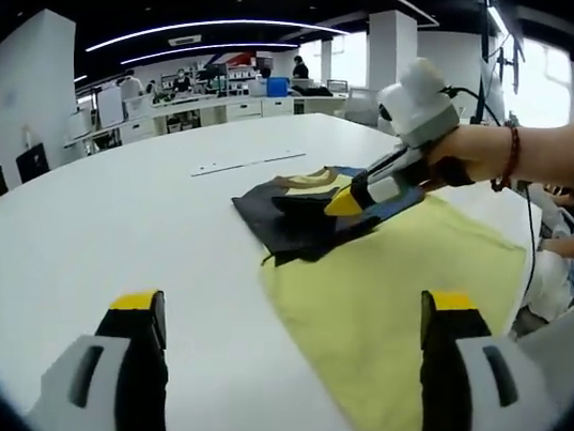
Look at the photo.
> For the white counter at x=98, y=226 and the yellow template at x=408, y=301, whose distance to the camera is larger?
the white counter
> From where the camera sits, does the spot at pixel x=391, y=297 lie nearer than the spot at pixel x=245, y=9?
yes
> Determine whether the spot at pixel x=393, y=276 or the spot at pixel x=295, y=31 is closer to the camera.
the spot at pixel x=393, y=276
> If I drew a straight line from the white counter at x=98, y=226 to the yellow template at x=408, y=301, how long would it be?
49.1 cm
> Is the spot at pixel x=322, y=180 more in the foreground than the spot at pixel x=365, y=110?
yes
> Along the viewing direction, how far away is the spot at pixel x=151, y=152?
67.2 cm
